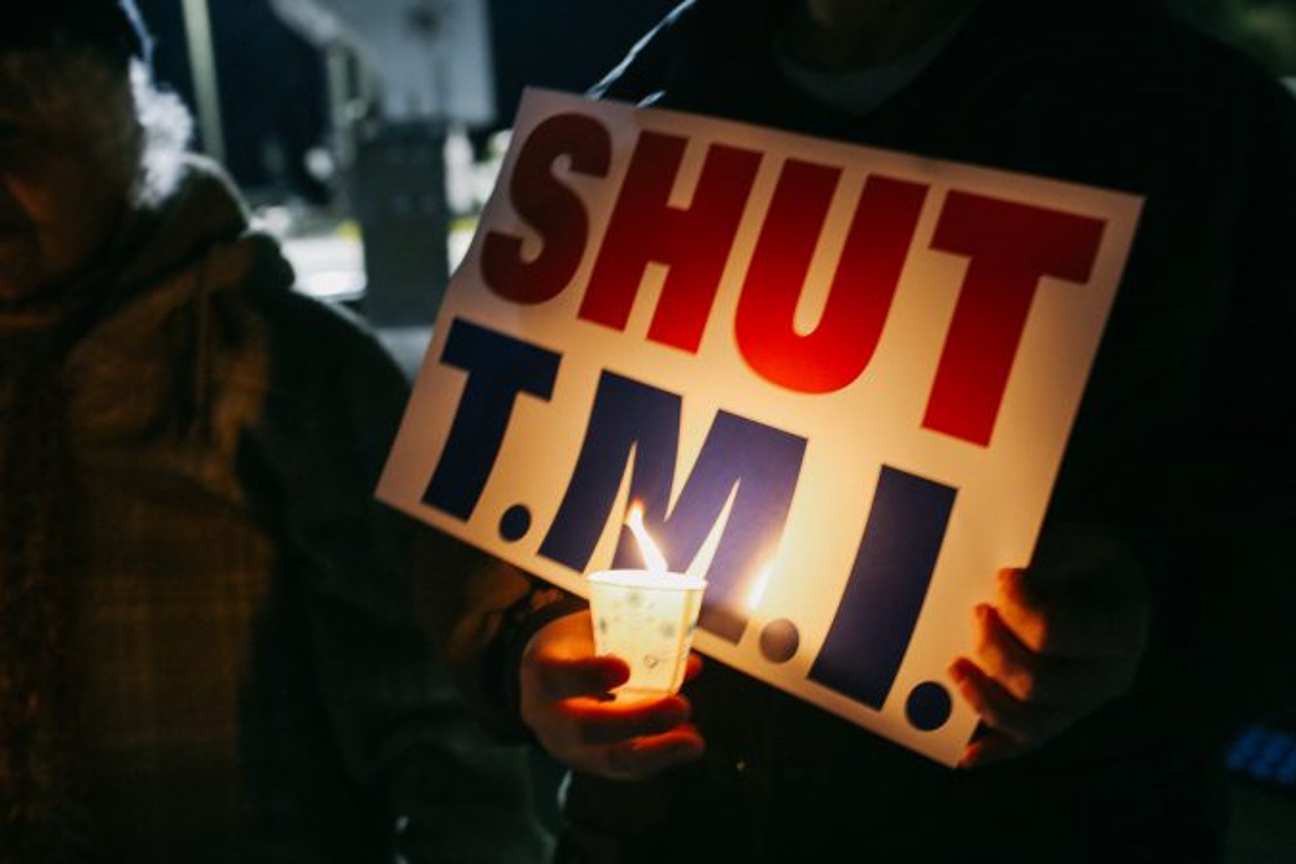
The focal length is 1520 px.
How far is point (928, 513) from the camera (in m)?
0.943
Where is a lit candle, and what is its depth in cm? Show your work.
Pixel: (646, 617)
Edge pixels: (636, 504), (653, 696)
Size in pixels = √((653 − 636)² + (696 − 504)²) = 193 px
True size ≈ 11.9 cm
Depth = focal length × true size ÷ size in pixels = 1520 × 11.9 ÷ 193 = 93.7 cm
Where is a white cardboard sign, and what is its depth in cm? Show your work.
Pixel: (765, 384)
Edge pixels: (442, 315), (1058, 448)
Size in pixels = √((1058 − 442)² + (448 − 315)²) = 630 px
True size ≈ 41.5 cm
Depth = focal length × true size ÷ size in pixels = 1520 × 41.5 ÷ 630 = 100.1 cm
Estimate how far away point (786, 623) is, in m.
0.979
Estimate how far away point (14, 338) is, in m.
1.381
